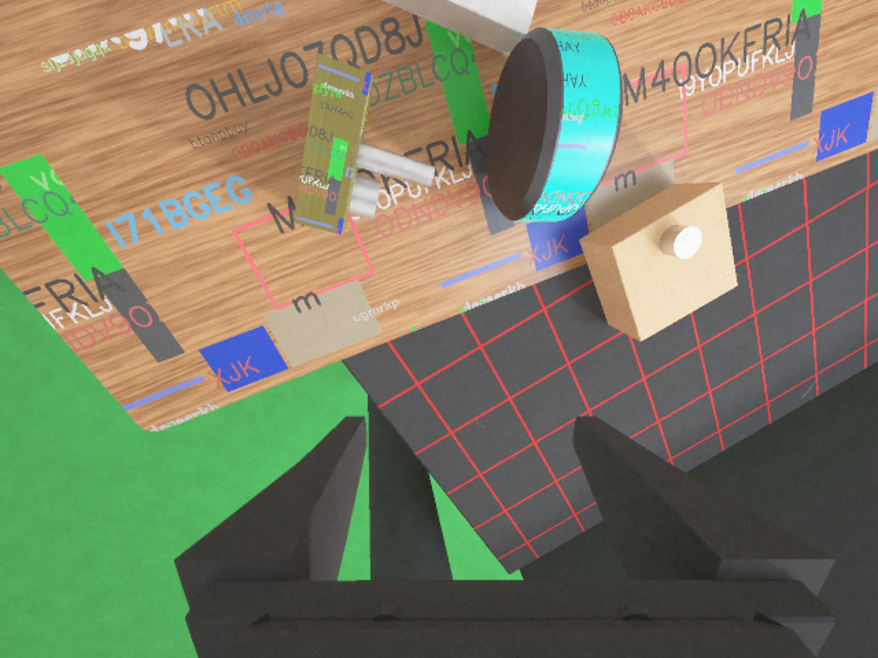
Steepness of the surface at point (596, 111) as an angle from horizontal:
4 deg
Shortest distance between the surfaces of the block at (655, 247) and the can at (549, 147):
4.4 cm
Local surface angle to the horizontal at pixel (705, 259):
0 deg
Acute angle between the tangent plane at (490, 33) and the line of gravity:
0 deg
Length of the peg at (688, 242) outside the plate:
1.2 cm
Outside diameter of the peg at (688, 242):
1.9 cm
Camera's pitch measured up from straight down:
24 deg
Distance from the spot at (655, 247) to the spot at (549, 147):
12.3 cm
